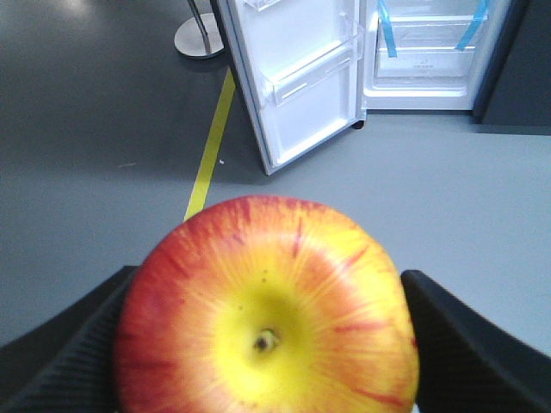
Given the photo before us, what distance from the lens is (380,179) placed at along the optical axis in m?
1.351

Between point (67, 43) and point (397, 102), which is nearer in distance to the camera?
point (397, 102)

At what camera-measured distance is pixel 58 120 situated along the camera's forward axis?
174.1 centimetres

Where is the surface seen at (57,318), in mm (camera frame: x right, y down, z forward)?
(-47, 28, 93)

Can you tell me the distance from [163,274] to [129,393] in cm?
2.4

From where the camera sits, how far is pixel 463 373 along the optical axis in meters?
0.082

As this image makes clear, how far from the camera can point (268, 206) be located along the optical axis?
0.103 metres

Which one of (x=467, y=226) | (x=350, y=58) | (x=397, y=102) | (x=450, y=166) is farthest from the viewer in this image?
(x=397, y=102)

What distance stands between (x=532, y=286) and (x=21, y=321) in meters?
1.451

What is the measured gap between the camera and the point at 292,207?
0.103m

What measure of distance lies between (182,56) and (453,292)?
139.2 centimetres

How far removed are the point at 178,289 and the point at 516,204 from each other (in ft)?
4.441

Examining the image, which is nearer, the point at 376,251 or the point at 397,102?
the point at 376,251

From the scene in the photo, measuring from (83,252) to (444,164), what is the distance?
119.0cm

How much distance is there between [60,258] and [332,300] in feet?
4.881

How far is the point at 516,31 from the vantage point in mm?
1068

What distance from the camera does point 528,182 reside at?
126.7cm

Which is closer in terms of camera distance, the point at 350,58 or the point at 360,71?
the point at 350,58

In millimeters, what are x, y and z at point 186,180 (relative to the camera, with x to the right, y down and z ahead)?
(-304, -40, 1474)

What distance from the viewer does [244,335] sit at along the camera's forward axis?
9.3cm

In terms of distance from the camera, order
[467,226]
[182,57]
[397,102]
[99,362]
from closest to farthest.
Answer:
[99,362], [467,226], [397,102], [182,57]

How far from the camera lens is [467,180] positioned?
51.21 inches

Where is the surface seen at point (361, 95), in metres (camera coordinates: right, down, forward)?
(0.274, -0.301, 1.336)
